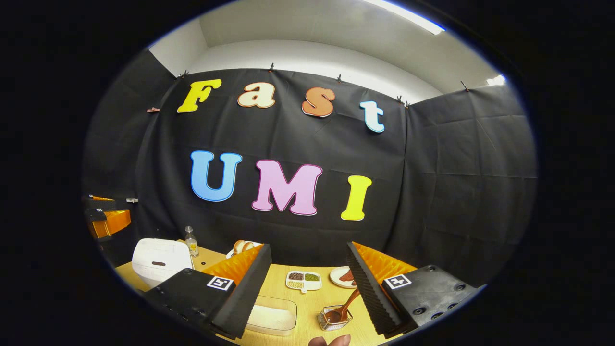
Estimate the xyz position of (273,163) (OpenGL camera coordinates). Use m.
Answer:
(-0.191, 0.077, -0.820)

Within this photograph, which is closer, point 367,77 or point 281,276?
point 281,276

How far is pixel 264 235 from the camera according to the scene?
2.581 feet

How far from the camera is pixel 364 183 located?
0.895 meters

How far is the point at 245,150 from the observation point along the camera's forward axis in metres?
0.801

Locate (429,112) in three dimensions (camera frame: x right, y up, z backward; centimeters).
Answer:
(90.3, 53.5, -77.6)

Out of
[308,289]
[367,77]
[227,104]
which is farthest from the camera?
[367,77]

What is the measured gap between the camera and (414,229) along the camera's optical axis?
2.512ft

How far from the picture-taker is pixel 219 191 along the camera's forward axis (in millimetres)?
759

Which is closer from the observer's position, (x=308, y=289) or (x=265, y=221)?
(x=308, y=289)

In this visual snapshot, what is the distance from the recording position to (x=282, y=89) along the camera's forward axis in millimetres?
845

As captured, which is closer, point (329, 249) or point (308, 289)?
point (308, 289)

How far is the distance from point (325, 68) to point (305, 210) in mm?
1204

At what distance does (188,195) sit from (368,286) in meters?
0.978

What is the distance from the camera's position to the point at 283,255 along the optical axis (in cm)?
79.0

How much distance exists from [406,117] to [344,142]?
682 mm

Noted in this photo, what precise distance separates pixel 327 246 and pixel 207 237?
0.743 m

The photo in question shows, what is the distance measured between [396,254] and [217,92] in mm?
1736

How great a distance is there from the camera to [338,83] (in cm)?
91.6

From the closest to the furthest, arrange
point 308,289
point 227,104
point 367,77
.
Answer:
point 308,289, point 227,104, point 367,77

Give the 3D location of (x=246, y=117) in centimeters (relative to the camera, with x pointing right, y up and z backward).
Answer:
(-36.9, 39.3, -80.3)

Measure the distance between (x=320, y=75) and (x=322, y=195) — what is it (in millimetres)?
958

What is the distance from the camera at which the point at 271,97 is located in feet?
2.756
